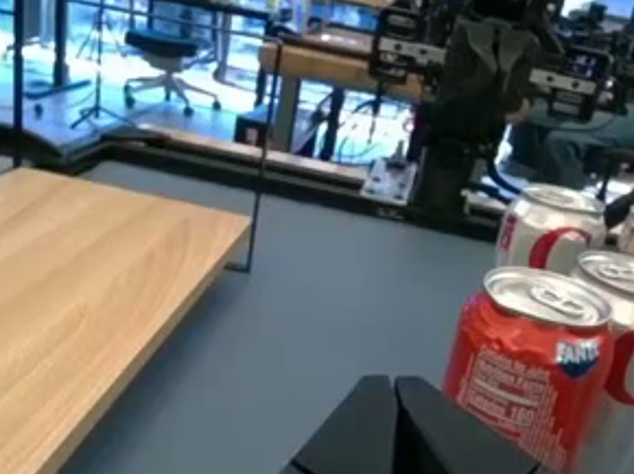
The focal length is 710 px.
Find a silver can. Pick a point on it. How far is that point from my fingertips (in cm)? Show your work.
Where the fingertips would meet: pixel (391, 409), depth ≈ 11.0 cm
Silver can: pixel (554, 226), depth ≈ 43.6 cm
Forward = object depth − fingertip depth = 43.6 − 11.0 = 32.6 cm
Right of the fingertips ≈ 13.0 cm
Down from the fingertips ≈ -5.6 cm
Total distance = √(forward² + right² + down²) = √(32.6² + 13.0² + (-5.6)²) = 35.5 cm
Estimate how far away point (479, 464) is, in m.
0.074
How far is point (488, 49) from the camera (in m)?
0.536
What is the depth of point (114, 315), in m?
0.382
